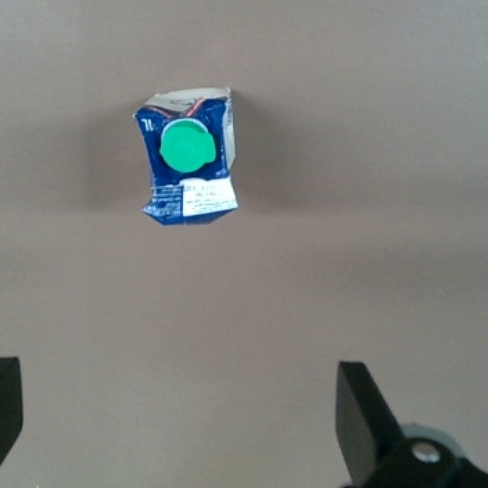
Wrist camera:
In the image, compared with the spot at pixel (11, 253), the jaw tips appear lower.
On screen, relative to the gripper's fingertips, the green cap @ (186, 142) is higher.
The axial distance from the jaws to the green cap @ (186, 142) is 17.6 centimeters.
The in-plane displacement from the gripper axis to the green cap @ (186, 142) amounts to 0.8 centimeters left and 6.3 centimeters up.
